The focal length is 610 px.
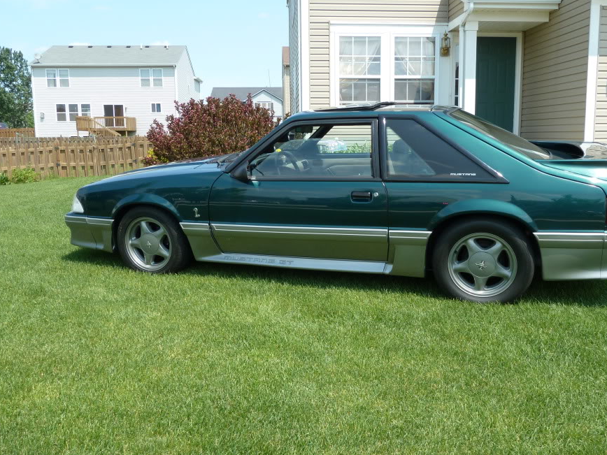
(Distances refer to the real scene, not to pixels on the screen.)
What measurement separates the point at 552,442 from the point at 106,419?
212cm

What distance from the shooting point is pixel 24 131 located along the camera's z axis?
148 ft

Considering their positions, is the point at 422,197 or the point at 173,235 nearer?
the point at 422,197

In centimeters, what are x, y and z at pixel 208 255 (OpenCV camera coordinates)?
(-85, 25, 550)

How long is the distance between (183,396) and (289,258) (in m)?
2.12

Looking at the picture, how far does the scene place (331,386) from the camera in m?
3.31

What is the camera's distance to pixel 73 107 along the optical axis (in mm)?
48073

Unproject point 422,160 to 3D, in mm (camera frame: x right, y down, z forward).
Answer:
(927, -525, 4723)

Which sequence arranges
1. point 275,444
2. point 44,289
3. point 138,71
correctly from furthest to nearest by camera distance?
point 138,71 > point 44,289 > point 275,444

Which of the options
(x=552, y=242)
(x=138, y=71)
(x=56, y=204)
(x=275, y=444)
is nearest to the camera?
(x=275, y=444)

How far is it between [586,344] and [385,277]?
1986 millimetres

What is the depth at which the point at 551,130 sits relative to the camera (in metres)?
10.9

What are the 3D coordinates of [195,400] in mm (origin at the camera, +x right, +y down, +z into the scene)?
(-564, 907, 3200)

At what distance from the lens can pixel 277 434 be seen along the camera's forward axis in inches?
113

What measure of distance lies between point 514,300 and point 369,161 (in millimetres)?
1568

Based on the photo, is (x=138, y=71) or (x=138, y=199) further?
(x=138, y=71)

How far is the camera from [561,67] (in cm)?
1041

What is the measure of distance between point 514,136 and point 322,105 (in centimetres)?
669

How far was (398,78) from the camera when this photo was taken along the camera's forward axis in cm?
1160

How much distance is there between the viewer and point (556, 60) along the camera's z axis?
417 inches

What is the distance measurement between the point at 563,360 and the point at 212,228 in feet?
10.1

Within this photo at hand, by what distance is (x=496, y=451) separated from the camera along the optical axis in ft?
8.73

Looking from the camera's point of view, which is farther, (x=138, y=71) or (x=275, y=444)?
(x=138, y=71)
